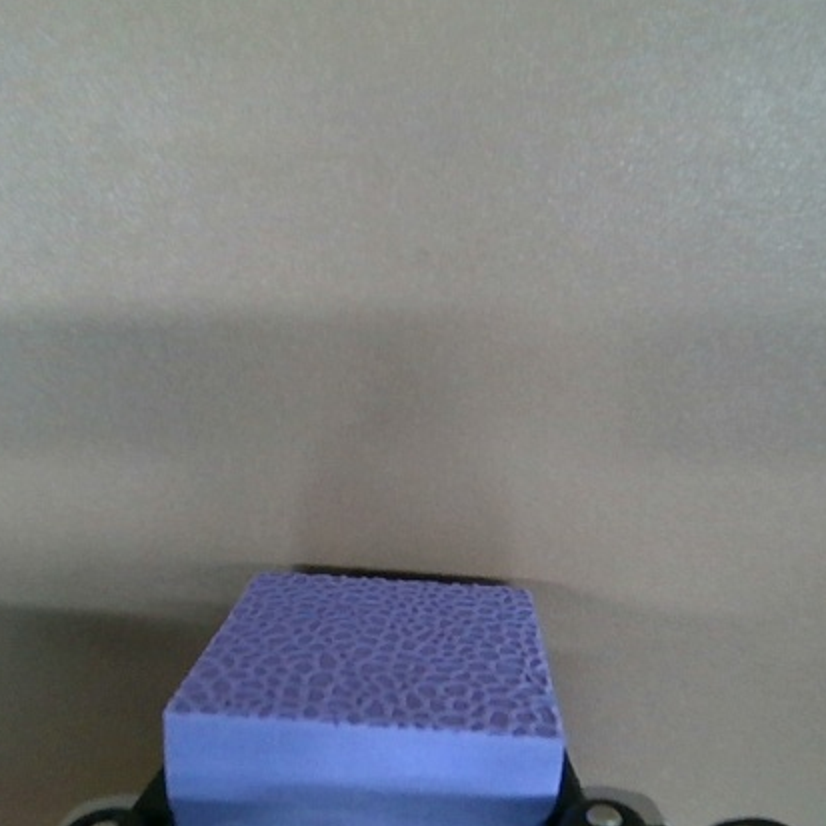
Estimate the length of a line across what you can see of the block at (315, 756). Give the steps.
Physical size ~ 5.9 cm
Edge pixels: (167, 756), (563, 756)
Size in pixels = 563 - 167 = 396 px
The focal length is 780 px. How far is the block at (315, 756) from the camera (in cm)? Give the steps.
Distance from the camera = focal length * physical size / size in pixels = 780 * 5.9 / 396 = 11.6 cm
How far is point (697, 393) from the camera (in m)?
0.164
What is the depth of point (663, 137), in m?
0.152
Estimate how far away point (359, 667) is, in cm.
13.1
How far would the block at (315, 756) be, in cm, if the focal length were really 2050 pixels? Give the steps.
Distance from the camera = focal length * physical size / size in pixels = 2050 * 5.9 / 396 = 30.5 cm
